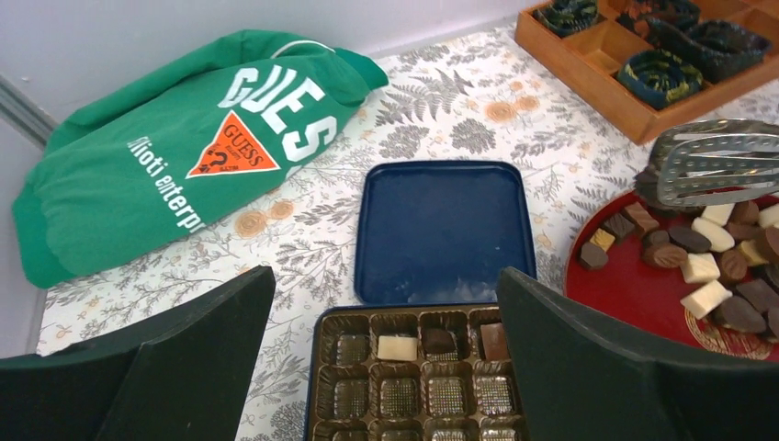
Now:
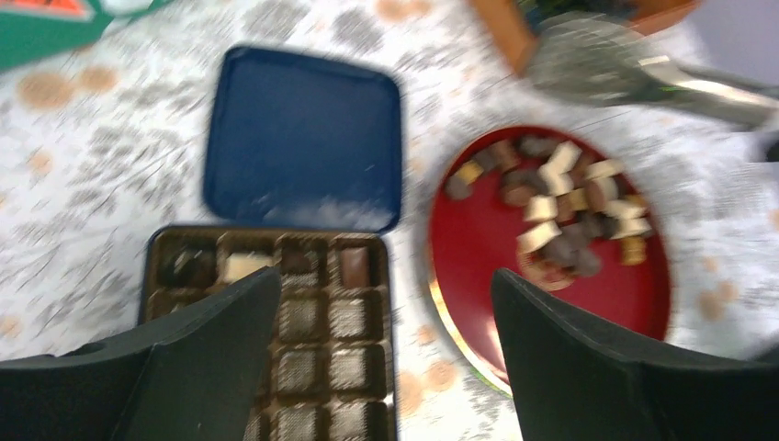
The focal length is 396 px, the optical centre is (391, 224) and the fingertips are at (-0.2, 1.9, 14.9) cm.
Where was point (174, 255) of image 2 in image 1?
[335, 338]
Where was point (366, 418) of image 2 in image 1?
out of view
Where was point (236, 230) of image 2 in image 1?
[382, 310]
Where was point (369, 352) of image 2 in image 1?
[518, 432]
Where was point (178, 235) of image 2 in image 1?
[337, 319]
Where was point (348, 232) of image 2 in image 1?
[484, 305]
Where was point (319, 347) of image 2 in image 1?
[465, 421]
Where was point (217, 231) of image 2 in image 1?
[367, 314]
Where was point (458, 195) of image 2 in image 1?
[595, 263]
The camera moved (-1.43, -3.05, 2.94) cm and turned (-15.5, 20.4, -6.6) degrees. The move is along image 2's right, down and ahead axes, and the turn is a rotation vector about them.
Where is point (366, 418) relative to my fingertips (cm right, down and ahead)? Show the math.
Same point in image 1: out of view, so can't triangulate
Estimated depth: about 32.7 cm
Right of the camera = (x - centre x) * depth / focal length = (366 - 391) * 32.7 / 396 = -2.1 cm
Down from the camera = (y - centre y) * depth / focal length = (418 - 224) * 32.7 / 396 = 16.0 cm
Offset = (right, down, depth) - fingertips = (-2.1, 16.0, 32.7) - (-0.2, 1.9, 14.9) = (-1.9, 14.1, 17.8) cm
Between the fingers? no
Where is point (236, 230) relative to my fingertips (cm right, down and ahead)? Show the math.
Same point in image 1: (382, 310)
Lens distortion: small
Without the rotation = (382, 310) rotated by (15.5, -20.4, 6.6) degrees = (230, 193)
Disparity in y = 193 - 230 = -37 px
Pixels from centre = 193 - 224 = -31 px
Depth = (focal length * move down - pixels from centre * move ahead) / disparity = (396 * (-3.05) - (-31) * 2.94) / (-37) = (-1207.8 - (-91.14)) / (-37) = -1116.66 / (-37) = 30.2 cm
Right of the camera = (x - centre x) * depth / focal length = (236 - 391) * 30.2 / 396 = -11.8 cm
Down from the camera = (y - centre y) * depth / focal length = (230 - 224) * 30.2 / 396 = 0.5 cm
Offset = (right, down, depth) - fingertips = (-11.8, 0.5, 30.2) - (-0.2, 1.9, 14.9) = (-11.6, -1.4, 15.3) cm
Between the fingers? no
